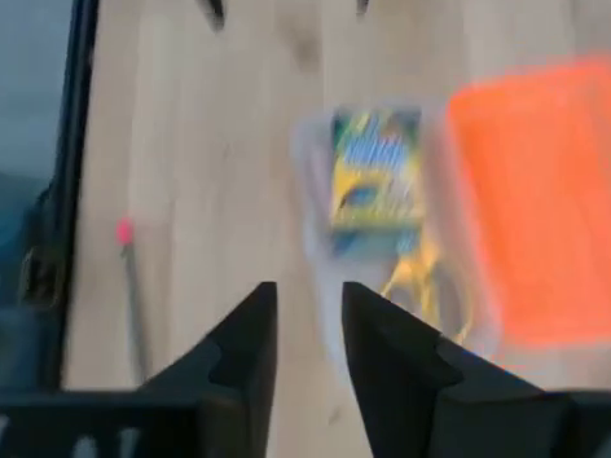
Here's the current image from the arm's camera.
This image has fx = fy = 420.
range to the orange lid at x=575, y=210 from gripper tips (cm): 34.9
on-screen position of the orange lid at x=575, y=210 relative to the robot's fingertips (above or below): above
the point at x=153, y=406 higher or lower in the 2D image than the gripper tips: lower
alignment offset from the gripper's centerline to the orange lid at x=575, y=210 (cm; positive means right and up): [24.5, -5.7]
